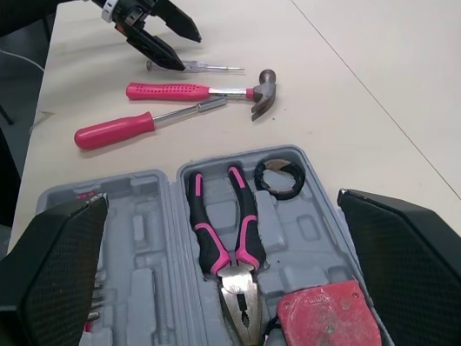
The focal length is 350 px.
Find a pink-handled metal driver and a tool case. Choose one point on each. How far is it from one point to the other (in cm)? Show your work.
Pink-handled metal driver: at (100, 135), depth ~ 36.8 cm
Tool case: at (163, 326), depth ~ 23.2 cm
Difference across the image ~ 16.3 cm
Depth difference = 36.8 - 23.2 = 13.6 cm
Total distance = sqrt(difference across the image**2 + depth difference**2) = sqrt(16.3**2 + 13.6**2) = 21.2 cm
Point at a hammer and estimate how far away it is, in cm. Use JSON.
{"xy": [263, 95], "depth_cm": 38.1}
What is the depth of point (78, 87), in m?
0.456
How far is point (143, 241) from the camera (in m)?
0.277
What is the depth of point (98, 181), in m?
0.317
